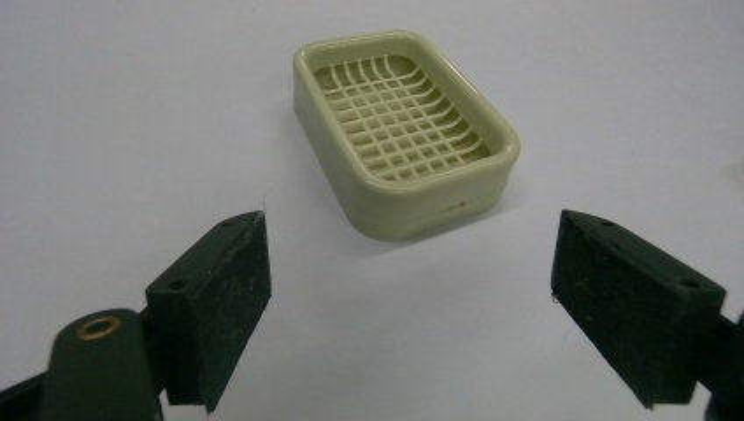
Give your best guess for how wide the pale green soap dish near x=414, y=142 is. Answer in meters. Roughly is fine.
0.09 meters

